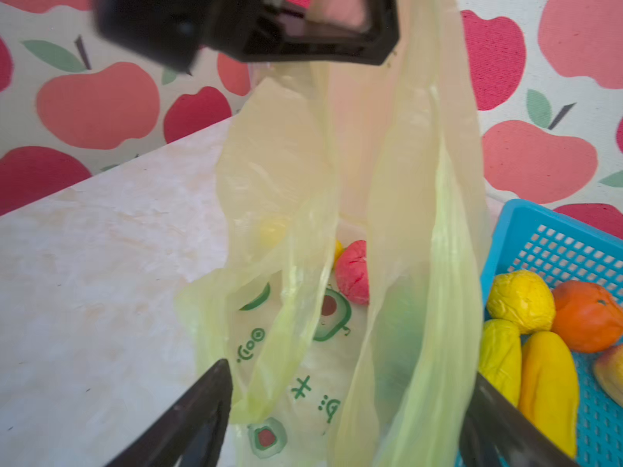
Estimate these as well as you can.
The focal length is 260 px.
**Quick one: depth of the point at (108, 376)?
(A) 29 cm
(B) 63 cm**
A

**Quick one: depth of the point at (341, 48)?
(A) 5 cm
(B) 7 cm
(C) 3 cm
(D) 10 cm**
D

**Quick one: depth of the point at (469, 19)?
(A) 25 cm
(B) 39 cm**
B

